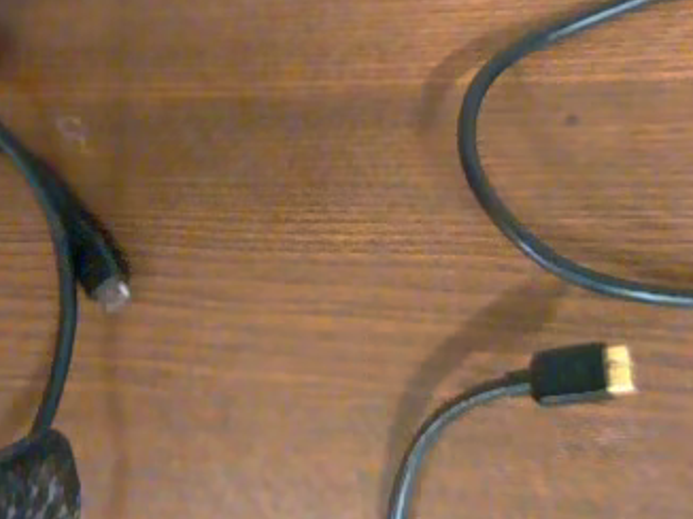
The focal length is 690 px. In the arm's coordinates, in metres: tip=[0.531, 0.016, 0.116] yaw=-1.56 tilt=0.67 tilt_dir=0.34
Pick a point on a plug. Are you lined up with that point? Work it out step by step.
Plug: pixel (583, 371)
Spot straight below the gripper: (516, 409)
Error right in the image ≈ 0.021 m
Error up in the image ≈ 0.012 m
Image right, in the arm's axes = (cos(yaw), sin(yaw)) = (cos(-1.56), sin(-1.56)) = (0.011, -1.000)
Image up, in the arm's axes = (-sin(yaw), cos(yaw)) = (1.000, 0.011)
Move = error right · image right + error up · image up = 0.021 · (0.011, -1.000) + 0.012 · (1.000, 0.011) = (0.012, -0.021) m
New position = tip + move = (0.531, 0.016) + (0.012, -0.021) = (0.543, -0.005) m
Distance to move = √(0.012² + (-0.021)²) = 0.024 m
Lined up (within 0.02 m)? 0.024 ≥ 0.02, so no
